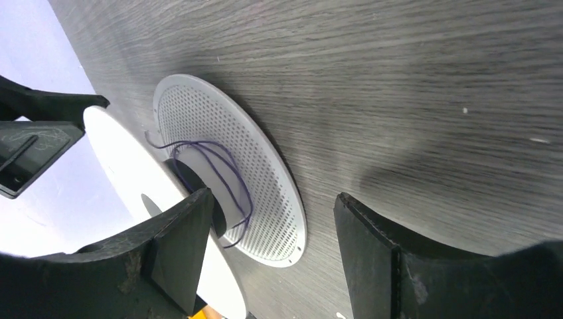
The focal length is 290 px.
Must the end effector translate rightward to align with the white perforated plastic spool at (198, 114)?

no

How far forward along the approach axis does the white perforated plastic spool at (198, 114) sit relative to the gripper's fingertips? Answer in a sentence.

For the fingertips to be even with the white perforated plastic spool at (198, 114), the arm must advance 9.4 cm.

